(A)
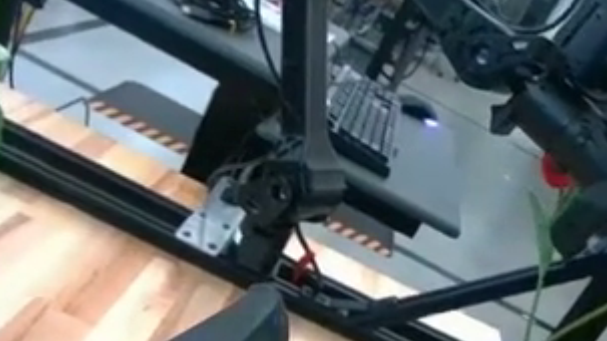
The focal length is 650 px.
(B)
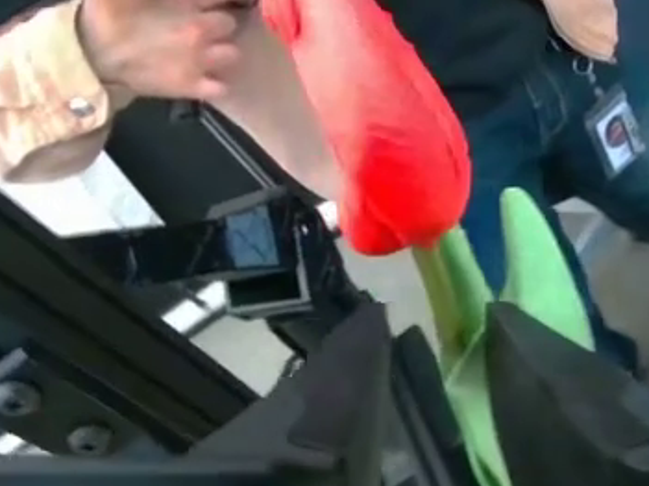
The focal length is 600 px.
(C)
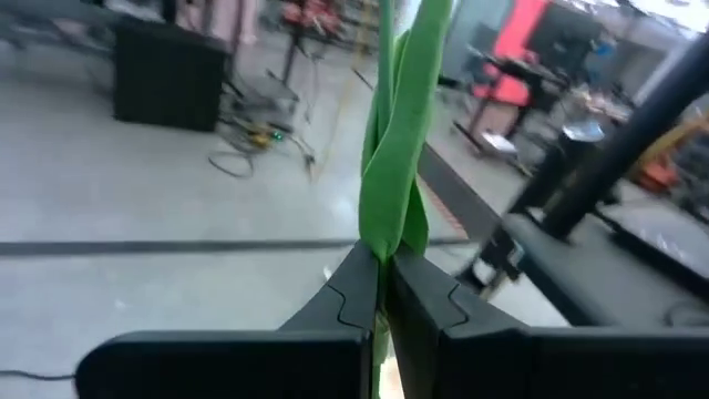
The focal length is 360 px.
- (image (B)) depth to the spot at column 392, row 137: 91 mm
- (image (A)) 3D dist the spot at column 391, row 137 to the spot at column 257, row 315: 1109 mm
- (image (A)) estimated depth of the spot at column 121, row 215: 729 mm
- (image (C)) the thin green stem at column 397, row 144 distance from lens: 93 mm
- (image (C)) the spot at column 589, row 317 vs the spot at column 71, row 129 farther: The spot at column 71, row 129
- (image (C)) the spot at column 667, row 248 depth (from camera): 569 mm
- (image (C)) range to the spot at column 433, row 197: 2795 mm
